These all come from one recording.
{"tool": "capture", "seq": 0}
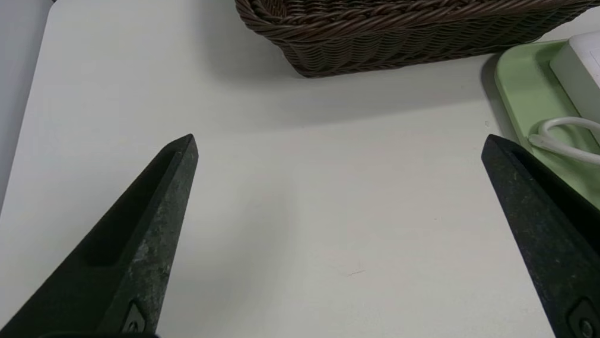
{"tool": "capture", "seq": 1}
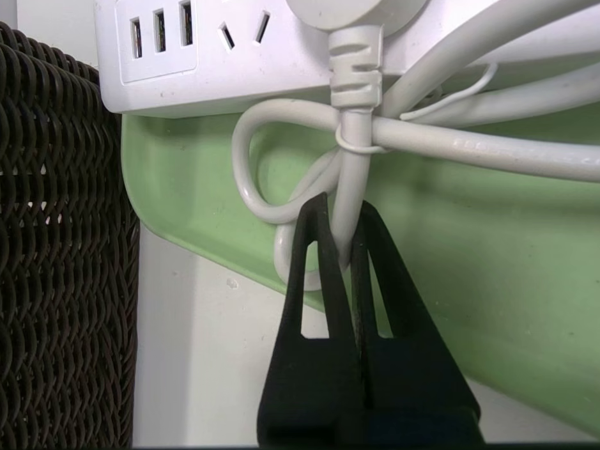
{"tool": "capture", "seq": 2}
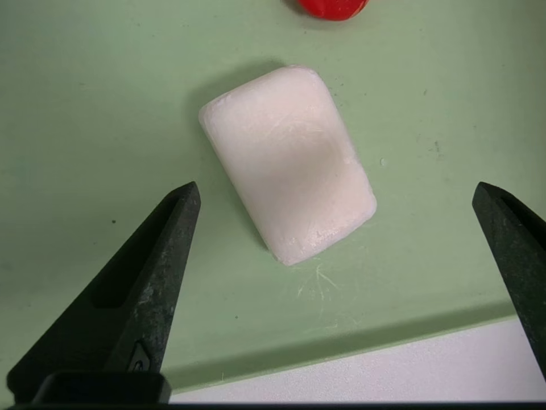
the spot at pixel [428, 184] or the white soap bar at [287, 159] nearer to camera The white soap bar at [287, 159]
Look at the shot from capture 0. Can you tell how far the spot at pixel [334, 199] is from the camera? 30.1 cm
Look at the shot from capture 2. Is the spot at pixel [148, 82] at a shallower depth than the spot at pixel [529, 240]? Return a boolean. False
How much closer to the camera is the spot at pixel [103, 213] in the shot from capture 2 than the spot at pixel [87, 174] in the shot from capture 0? 14.2 cm
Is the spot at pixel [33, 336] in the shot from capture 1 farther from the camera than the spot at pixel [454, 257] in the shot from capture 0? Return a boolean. False
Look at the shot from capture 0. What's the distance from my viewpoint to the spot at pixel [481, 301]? 26.3 cm
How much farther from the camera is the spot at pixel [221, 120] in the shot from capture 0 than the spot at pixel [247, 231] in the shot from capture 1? 17.4 cm
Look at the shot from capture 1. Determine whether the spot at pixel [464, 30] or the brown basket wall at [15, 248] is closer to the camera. The spot at pixel [464, 30]
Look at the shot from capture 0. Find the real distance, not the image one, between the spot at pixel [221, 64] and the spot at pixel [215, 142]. 8.5 cm
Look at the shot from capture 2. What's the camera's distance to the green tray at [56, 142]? 17.9 cm
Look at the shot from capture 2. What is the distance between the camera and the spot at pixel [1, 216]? 17.7 cm
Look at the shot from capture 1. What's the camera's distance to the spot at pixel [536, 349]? 10.9 cm
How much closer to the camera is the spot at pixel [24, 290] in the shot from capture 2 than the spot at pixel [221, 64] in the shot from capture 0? 18.2 cm
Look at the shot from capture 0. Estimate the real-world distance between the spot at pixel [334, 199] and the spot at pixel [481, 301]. 12.5 cm
